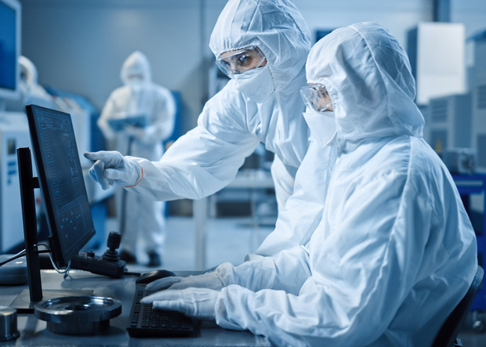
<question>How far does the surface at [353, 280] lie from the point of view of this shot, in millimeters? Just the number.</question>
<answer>1653</answer>
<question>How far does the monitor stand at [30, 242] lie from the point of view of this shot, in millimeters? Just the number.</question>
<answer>1837</answer>
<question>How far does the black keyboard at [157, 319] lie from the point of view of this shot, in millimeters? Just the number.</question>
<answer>1700</answer>
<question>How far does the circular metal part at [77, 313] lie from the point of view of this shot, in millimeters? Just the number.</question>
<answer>1654</answer>
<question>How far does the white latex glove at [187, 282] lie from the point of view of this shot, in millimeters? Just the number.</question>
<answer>1879</answer>
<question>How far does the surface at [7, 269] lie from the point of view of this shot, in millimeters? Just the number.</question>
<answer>2018</answer>
